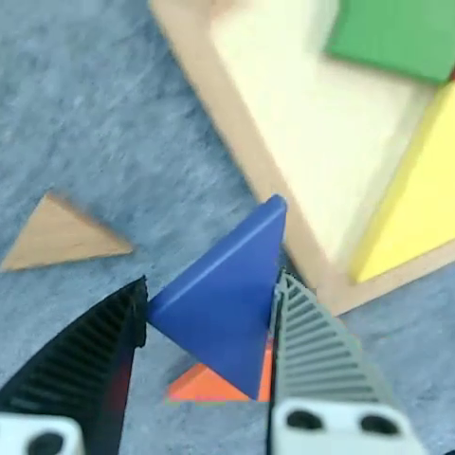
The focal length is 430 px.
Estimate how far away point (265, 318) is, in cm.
11.9
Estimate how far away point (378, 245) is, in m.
0.142
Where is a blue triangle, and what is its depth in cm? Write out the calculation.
Pixel: (212, 310)
Edges: (173, 281), (271, 298)
Span in the image = √((271 - 173)² + (298 - 281)²) = 99 px
Physical span ≈ 2.7 cm
Distance from the camera = focal length · physical span / span in the image = 430 · 2.7 / 99 = 11.7 cm
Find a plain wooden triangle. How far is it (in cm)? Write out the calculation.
Pixel: (59, 234)
Edges: (57, 197), (66, 261)
Span in the image = √((66 - 57)² + (261 - 197)²) = 65 px
Physical span ≈ 2.2 cm
Distance from the camera = focal length · physical span / span in the image = 430 · 2.2 / 65 = 14.6 cm
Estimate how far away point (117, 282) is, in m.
0.160
